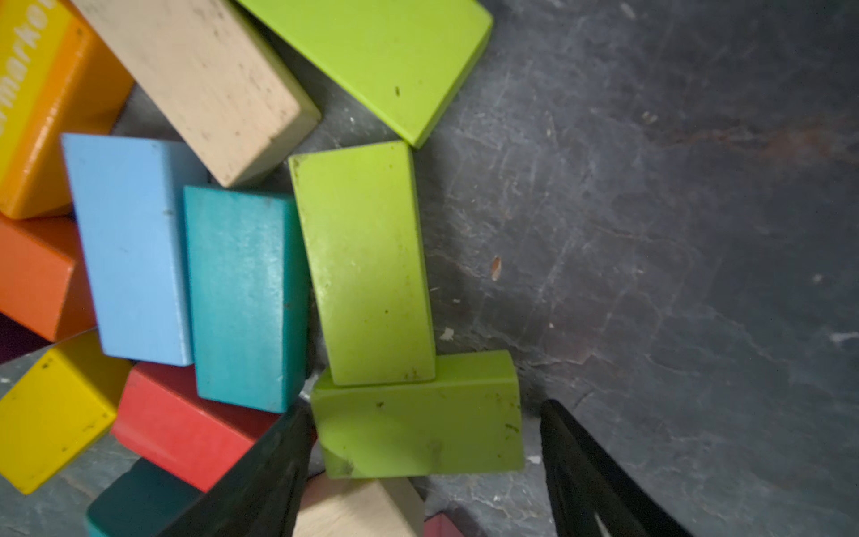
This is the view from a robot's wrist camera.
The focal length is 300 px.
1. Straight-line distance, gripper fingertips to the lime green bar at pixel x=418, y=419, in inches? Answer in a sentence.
The Euclidean distance from the gripper fingertips to the lime green bar at pixel x=418, y=419 is 0.5 in.
